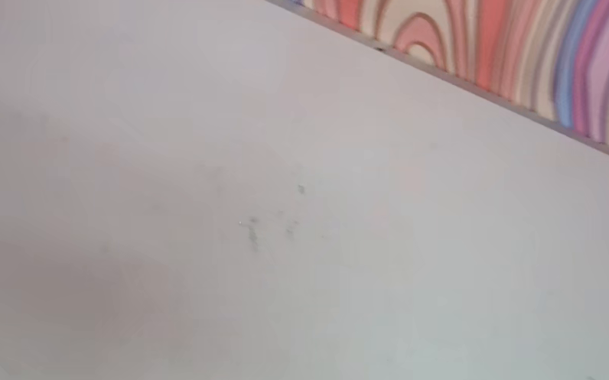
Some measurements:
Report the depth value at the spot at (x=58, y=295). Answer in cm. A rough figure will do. 24 centimeters, roughly.
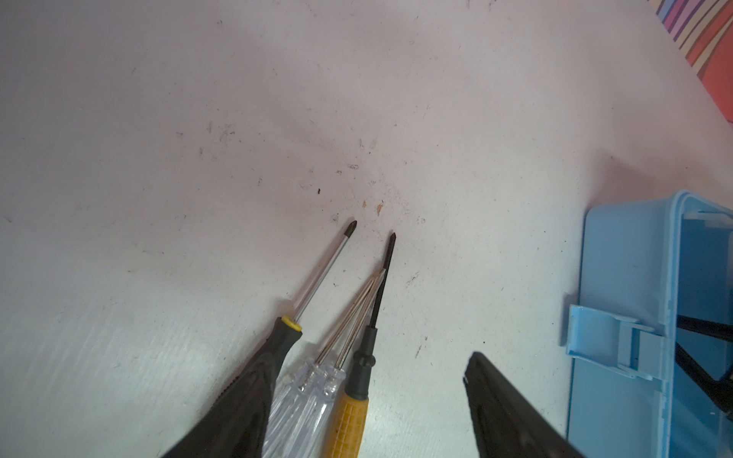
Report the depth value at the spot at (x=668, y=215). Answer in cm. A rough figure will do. 21 centimeters, roughly.
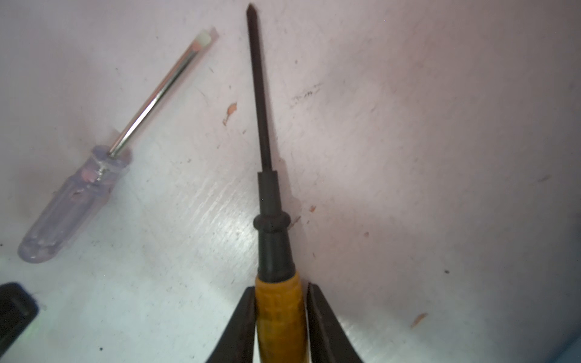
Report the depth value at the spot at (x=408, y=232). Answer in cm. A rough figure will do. 9 centimeters, roughly.
